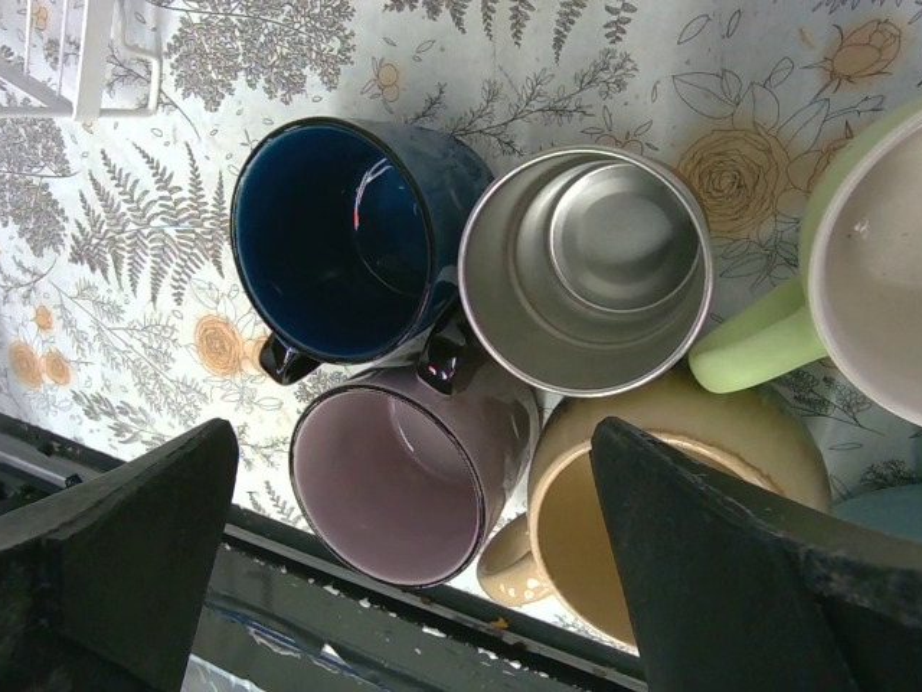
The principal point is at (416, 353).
### How far is the pale green handle from the closed-fingertip point along each camera axis (x right, y down, z forward)? Report x, y, z in centimetres, measured from the fingertips.
(9.6, -2.1, 1.9)

